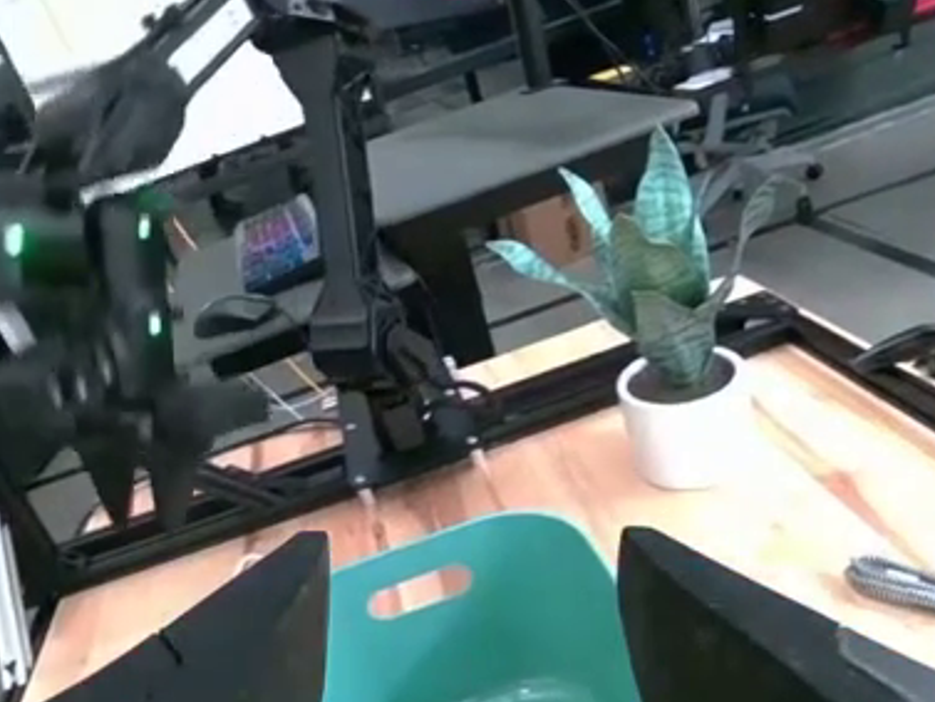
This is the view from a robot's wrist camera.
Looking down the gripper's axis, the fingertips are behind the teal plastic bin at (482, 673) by 30.1 centimetres.
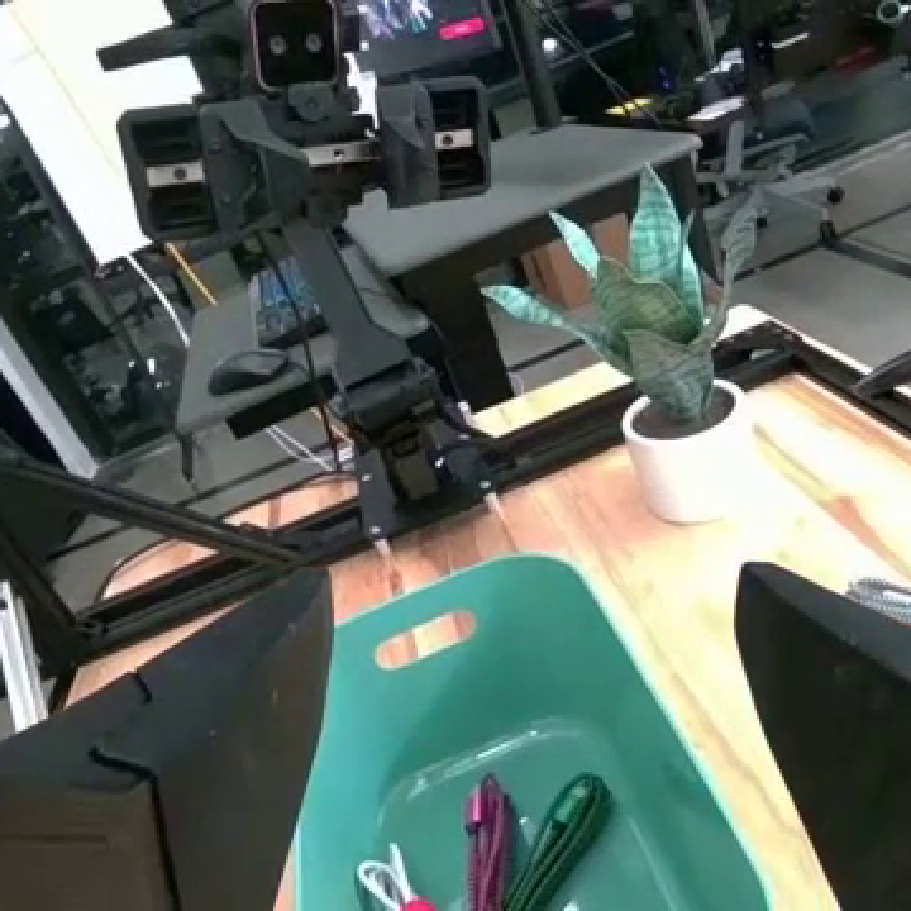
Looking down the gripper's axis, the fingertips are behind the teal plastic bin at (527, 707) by 31.3 centimetres.
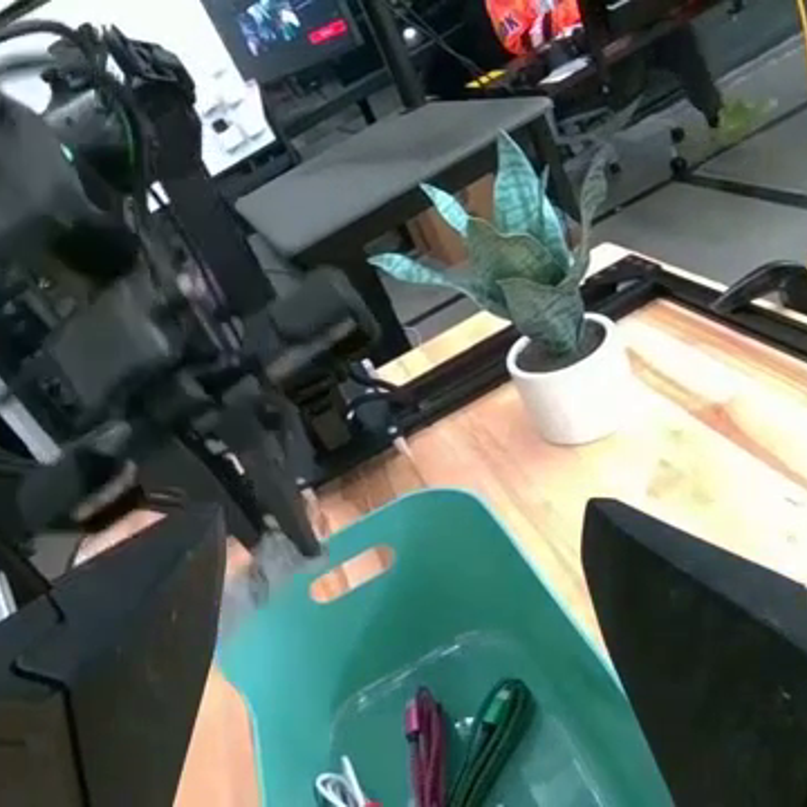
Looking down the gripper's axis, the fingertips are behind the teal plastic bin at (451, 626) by 31.2 centimetres.
